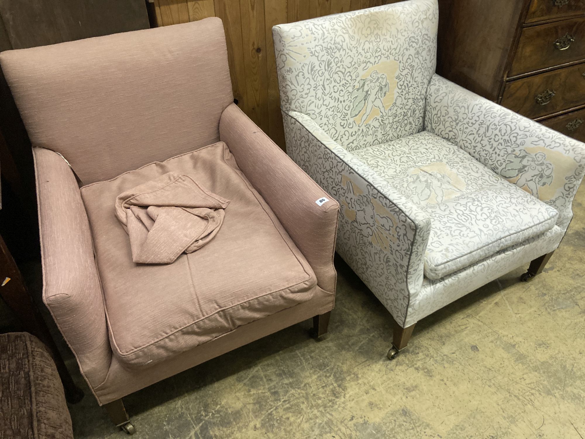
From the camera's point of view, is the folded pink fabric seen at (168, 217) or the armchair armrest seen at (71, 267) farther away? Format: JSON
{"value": "folded pink fabric"}

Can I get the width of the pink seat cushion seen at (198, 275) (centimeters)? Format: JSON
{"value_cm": 48}

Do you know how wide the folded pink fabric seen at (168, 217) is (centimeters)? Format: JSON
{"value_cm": 28}

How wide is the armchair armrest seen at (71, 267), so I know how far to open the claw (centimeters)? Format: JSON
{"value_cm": 12}

